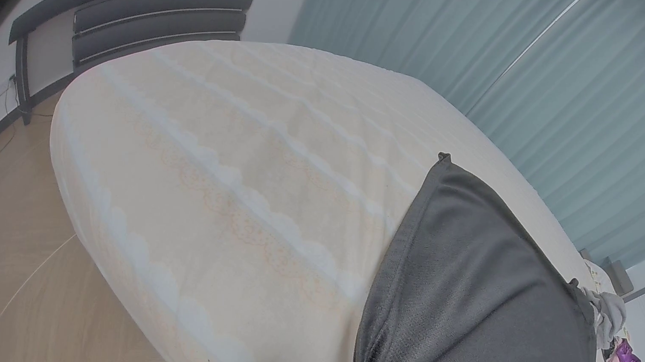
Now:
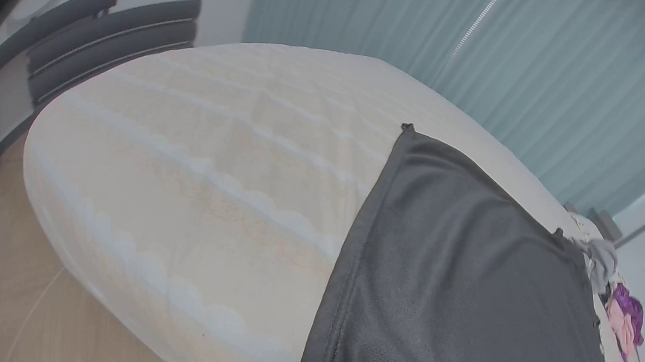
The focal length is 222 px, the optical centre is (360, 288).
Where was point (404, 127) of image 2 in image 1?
[441, 156]
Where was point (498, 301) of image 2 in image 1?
[506, 356]
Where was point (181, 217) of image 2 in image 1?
[201, 231]
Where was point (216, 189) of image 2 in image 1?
[241, 205]
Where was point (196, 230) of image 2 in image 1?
[215, 249]
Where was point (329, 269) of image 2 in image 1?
[346, 312]
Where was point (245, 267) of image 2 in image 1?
[261, 299]
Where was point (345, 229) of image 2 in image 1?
[368, 268]
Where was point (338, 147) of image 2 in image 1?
[372, 175]
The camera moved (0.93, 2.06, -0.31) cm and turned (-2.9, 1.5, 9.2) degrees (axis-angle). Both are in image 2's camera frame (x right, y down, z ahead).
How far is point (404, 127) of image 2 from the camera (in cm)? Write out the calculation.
Same point in image 1: (441, 156)
Lens distortion: too large to triangulate
Estimated depth ≈ 30.3 cm
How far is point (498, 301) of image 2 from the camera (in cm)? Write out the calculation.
Same point in image 1: (506, 356)
Lens distortion: too large to triangulate
Estimated depth ≈ 19.4 cm
